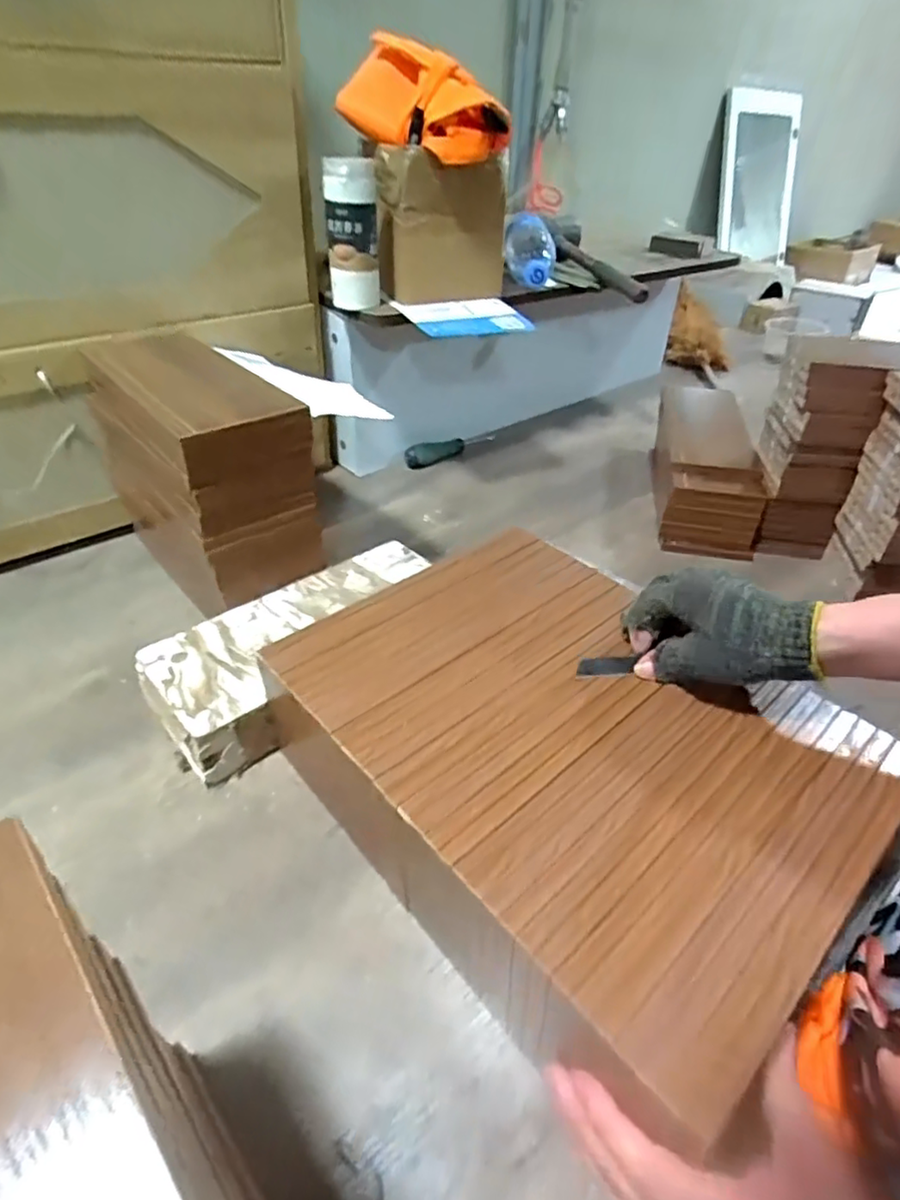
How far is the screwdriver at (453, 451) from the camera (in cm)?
99.8
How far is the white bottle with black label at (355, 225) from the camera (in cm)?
73.1
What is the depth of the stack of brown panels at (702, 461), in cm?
89.9
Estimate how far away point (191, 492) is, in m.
0.578
